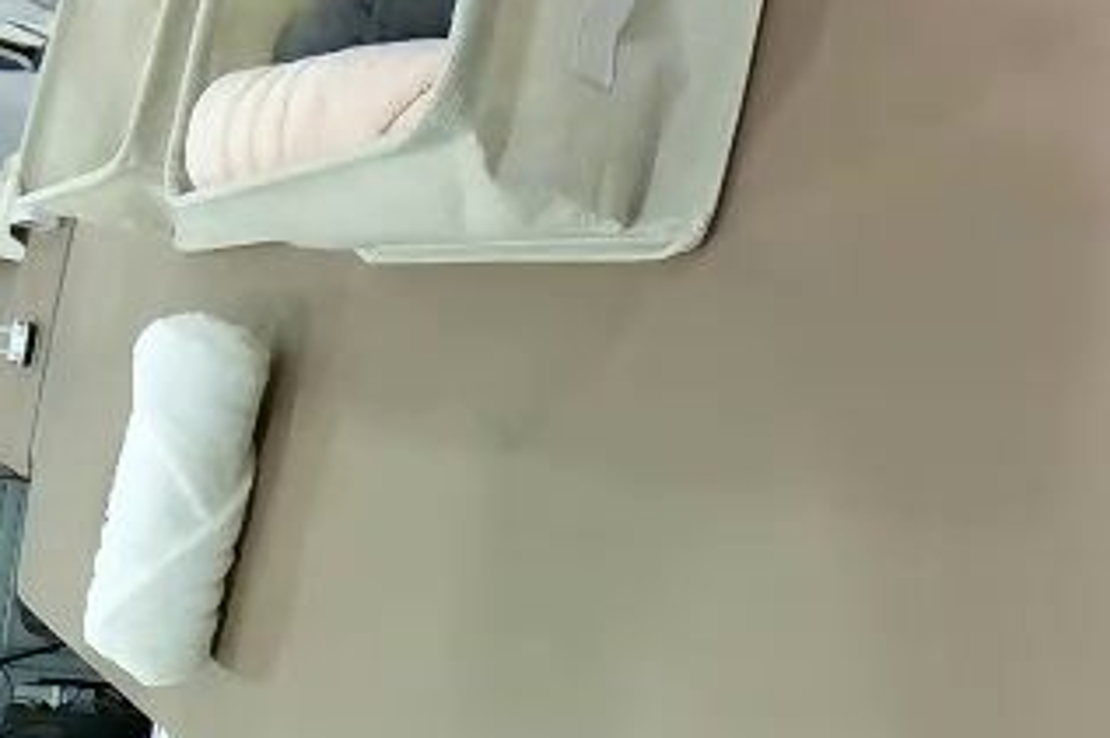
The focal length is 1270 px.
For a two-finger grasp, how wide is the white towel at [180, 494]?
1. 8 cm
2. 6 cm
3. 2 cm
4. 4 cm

1. 8 cm

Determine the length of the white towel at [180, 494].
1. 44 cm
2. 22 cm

2. 22 cm

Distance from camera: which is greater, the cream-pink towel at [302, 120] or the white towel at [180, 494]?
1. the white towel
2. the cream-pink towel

1. the white towel

